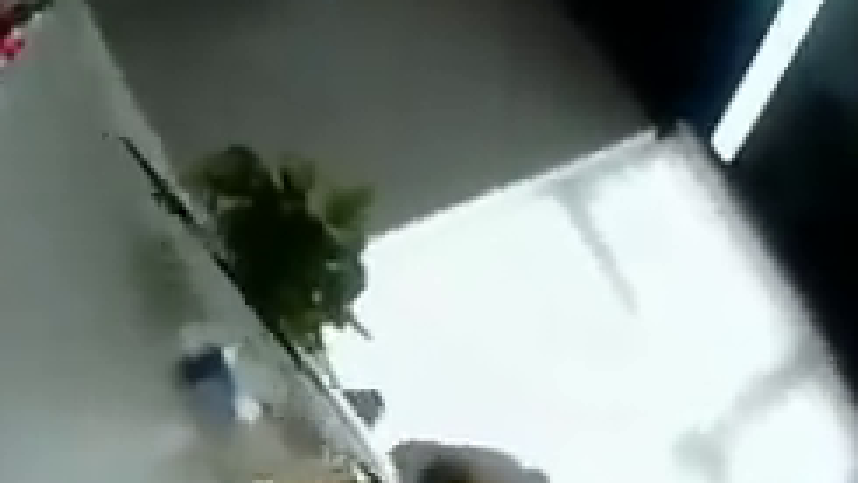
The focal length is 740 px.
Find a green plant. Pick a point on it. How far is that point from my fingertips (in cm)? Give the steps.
Where the fingertips would meet: at (396, 442), depth ≈ 12.4 cm
Green plant: at (288, 229), depth ≈ 118.2 cm
Ahead = object depth - fingertip depth = 118.2 - 12.4 = 105.8 cm
Right of the fingertips ≈ -19.5 cm
Down from the fingertips ≈ 6.6 cm
Distance = √(ahead² + right² + down²) = √(105.8² + (-19.5)² + 6.6²) = 107.8 cm
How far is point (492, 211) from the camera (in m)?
2.75
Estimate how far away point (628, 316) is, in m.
2.58
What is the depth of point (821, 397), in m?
2.44
